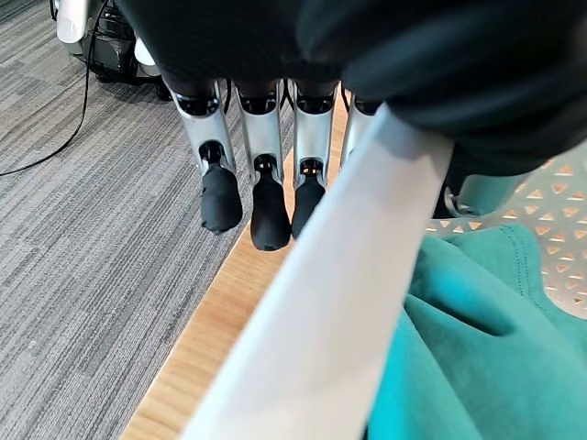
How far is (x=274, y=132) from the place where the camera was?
0.361 ft

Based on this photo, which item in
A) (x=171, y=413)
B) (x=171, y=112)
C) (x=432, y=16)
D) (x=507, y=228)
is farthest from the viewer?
(x=171, y=112)

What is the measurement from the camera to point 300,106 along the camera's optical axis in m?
0.099

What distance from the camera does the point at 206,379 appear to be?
105 millimetres

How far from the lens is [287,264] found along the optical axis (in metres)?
0.062

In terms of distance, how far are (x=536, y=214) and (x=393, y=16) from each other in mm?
133

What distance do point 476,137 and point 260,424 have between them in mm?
68

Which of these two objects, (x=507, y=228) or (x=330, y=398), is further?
(x=507, y=228)

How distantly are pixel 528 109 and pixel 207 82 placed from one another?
0.079 meters

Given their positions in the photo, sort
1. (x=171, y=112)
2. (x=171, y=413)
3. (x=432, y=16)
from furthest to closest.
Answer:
(x=171, y=112), (x=171, y=413), (x=432, y=16)

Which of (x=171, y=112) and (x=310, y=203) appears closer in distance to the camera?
(x=310, y=203)

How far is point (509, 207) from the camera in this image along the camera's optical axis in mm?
146

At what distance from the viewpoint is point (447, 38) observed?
0.051 meters

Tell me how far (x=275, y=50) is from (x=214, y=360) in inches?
4.08

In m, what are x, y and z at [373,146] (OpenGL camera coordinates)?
(0.017, 0.020, -0.064)

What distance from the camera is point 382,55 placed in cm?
5.6

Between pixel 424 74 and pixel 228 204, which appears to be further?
pixel 228 204

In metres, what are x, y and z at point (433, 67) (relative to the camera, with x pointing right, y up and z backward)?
(0.026, 0.033, -0.055)

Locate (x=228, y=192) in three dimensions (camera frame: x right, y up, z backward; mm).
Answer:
(-26, 16, -107)

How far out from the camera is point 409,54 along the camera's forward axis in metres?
0.055

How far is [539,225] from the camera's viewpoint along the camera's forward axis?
0.462ft

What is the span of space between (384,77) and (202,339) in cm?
10.8

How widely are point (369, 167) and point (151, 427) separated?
10.6cm
